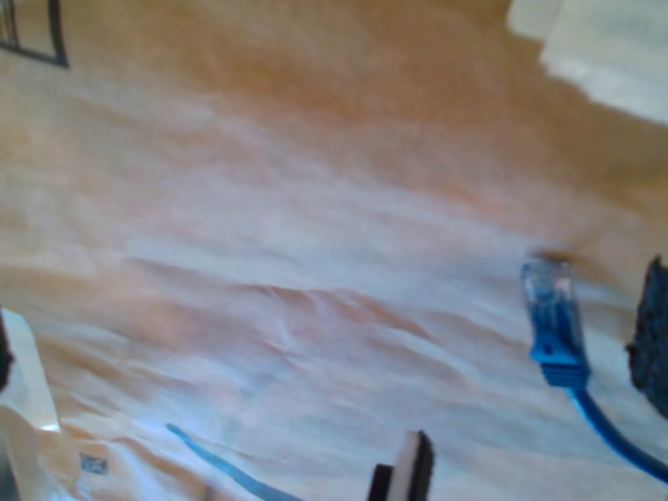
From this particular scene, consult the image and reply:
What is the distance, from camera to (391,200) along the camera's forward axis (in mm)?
192

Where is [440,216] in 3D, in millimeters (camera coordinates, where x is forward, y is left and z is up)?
(190, -33, 11)

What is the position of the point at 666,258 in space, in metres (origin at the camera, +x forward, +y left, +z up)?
(0.176, -0.092, -0.001)

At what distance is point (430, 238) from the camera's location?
0.647ft

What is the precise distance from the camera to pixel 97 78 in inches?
7.84

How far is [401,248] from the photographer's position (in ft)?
0.67

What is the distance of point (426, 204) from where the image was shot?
18.9cm

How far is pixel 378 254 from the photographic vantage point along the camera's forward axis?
20.9 centimetres

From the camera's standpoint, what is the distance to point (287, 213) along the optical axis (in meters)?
0.21

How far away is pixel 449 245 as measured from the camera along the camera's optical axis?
0.20 metres

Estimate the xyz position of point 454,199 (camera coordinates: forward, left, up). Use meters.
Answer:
(0.185, -0.036, 0.016)

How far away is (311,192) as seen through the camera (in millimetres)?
201
